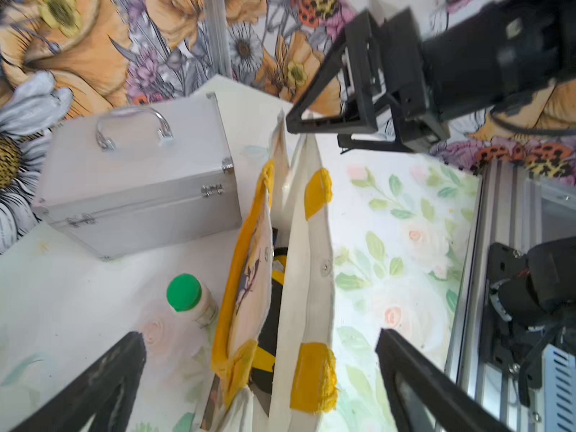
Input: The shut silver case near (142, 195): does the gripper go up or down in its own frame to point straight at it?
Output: In gripper coordinates, the vertical direction toward the shut silver case near (142, 195) is down.
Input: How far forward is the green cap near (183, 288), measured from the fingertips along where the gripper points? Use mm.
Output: The fingertips would draw level with the green cap near (183, 288) after a forward move of 160 mm.
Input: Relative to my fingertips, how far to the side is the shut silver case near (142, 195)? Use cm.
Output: Compared with the fingertips, the shut silver case near (142, 195) sits off to the side by 16.2 cm to the left.
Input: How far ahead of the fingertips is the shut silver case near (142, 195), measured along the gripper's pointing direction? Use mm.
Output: The forward distance from the fingertips along the gripper's pointing direction to the shut silver case near (142, 195) is 235 mm.
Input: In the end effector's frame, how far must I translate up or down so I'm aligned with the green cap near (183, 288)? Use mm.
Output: The up/down move of the end effector in its own frame that lines it up with the green cap near (183, 288) is 126 mm down.
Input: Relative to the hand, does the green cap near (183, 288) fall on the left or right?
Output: Relative to the gripper, the green cap near (183, 288) is on the left.
